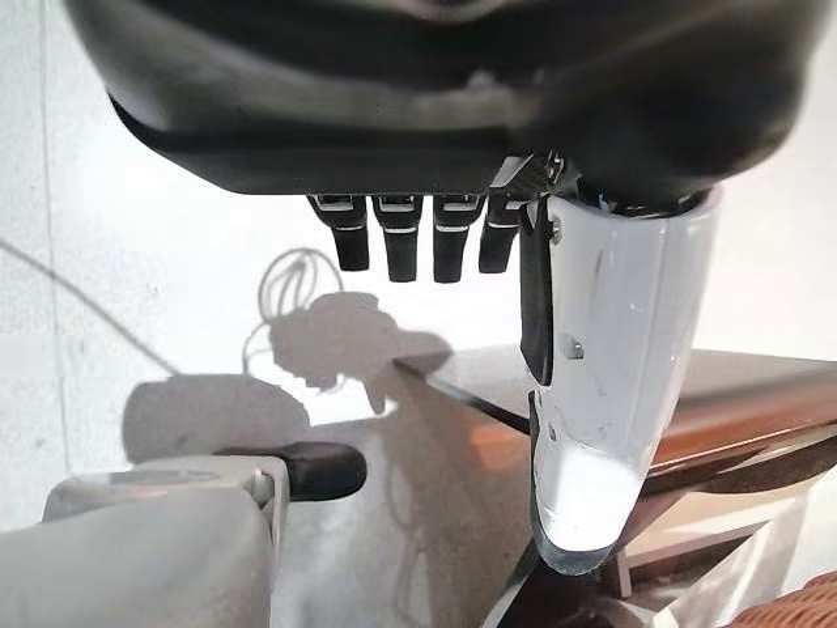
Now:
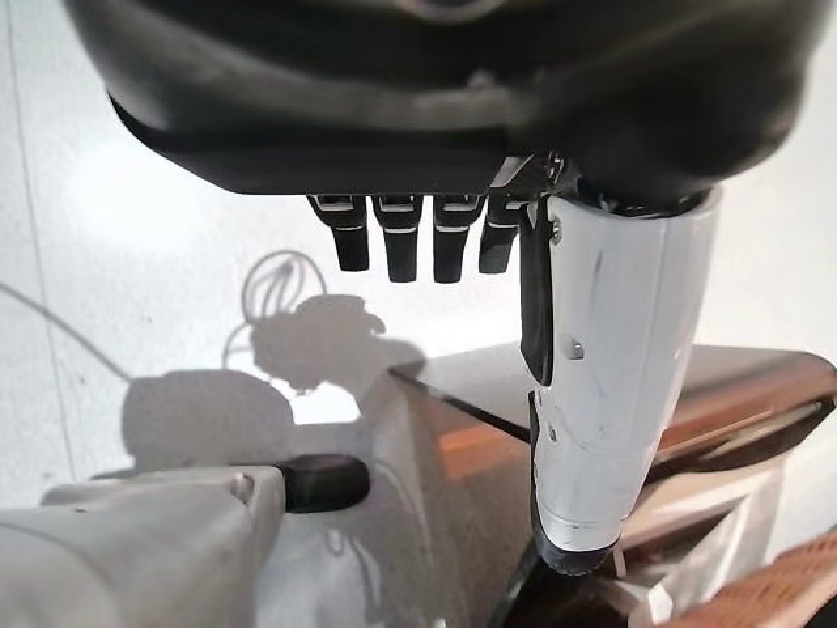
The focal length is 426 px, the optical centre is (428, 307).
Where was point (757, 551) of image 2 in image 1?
[775, 581]
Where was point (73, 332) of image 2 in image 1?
[78, 299]
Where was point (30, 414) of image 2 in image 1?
[29, 377]
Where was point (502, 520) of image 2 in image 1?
[503, 525]
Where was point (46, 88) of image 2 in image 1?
[69, 53]
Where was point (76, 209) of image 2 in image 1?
[90, 175]
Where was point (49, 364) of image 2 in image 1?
[51, 328]
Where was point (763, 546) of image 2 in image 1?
[780, 577]
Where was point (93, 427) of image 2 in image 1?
[90, 395]
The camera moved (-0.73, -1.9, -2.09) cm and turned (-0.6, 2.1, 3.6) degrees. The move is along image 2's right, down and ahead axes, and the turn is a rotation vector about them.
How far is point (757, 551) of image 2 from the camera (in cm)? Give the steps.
In image 1: (775, 581)
Lens distortion: small
With the camera's turn undone = (775, 581) rotated by (0.6, -2.1, -3.6) degrees = (763, 546)
Shift in x = 763 − 757 = 6 px, too small to triangulate
Estimated depth ≈ 64.9 cm
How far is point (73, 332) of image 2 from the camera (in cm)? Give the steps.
In image 1: (78, 299)
Lens distortion: small
With the camera's turn undone = (78, 299) rotated by (0.6, -2.1, -3.6) degrees = (51, 317)
Shift in x = 51 − 73 = -22 px
Pixels from centre = 51 − 428 = -377 px
Depth = (focal length × move right − pixels from centre × move ahead) / shift = (426 × (-0.73) − (-377) × (-2.09)) / (-22) = (-310.98 − 787.93) / (-22) = -1098.91 / (-22) = 50.0 cm
